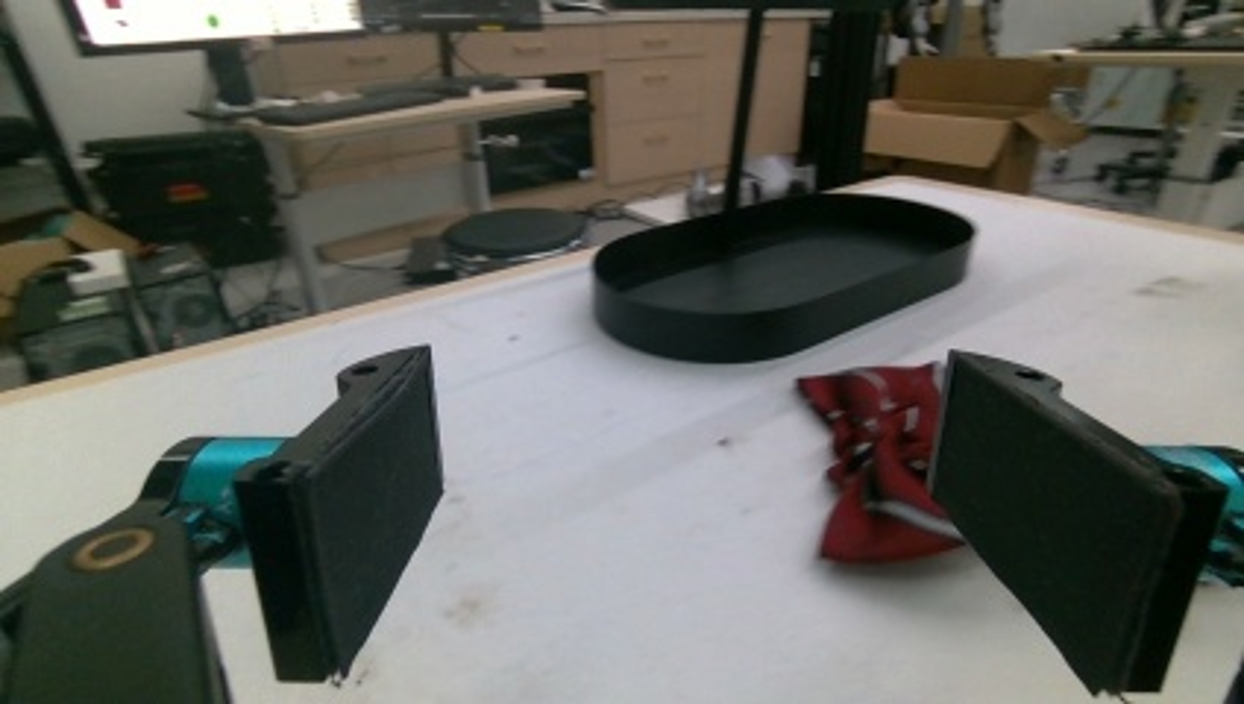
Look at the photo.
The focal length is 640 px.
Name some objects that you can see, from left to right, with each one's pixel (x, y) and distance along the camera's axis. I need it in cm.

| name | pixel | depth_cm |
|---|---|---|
| black speaker | [60, 332] | 123.4 |
| cardboard box | [77, 233] | 195.5 |
| black speaker | [180, 300] | 143.1 |
| wooden drawer cabinet | [309, 68] | 213.9 |
| white desk | [318, 218] | 171.0 |
| black keyboard | [350, 107] | 137.8 |
| black keyboard | [444, 86] | 165.9 |
| black round stool | [491, 241] | 126.9 |
| wooden drawer cabinet | [550, 51] | 254.8 |
| white desk | [614, 523] | 23.8 |
| wooden drawer cabinet | [644, 151] | 298.6 |
| wooden drawer cabinet | [664, 86] | 291.2 |
| black oval tray | [764, 280] | 44.9 |
| red cloth | [881, 420] | 25.9 |
| cardboard box | [975, 121] | 180.8 |
| white desk | [1189, 192] | 162.2 |

